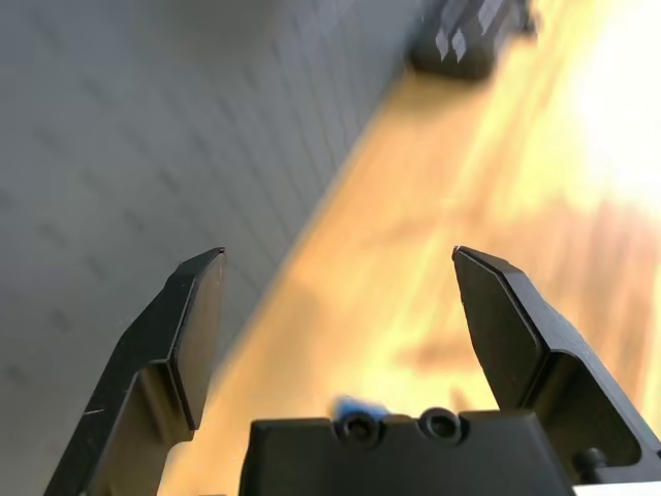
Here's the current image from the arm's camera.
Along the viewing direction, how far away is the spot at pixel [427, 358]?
265 mm.

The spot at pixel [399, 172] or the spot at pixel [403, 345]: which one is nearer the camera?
The nearer one is the spot at pixel [403, 345].

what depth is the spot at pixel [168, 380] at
80 mm from the camera.

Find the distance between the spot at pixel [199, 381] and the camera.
Its depth is about 95 mm.

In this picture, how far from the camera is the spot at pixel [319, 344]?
I'd say 283 mm.

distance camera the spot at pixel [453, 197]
It's about 327 mm away.

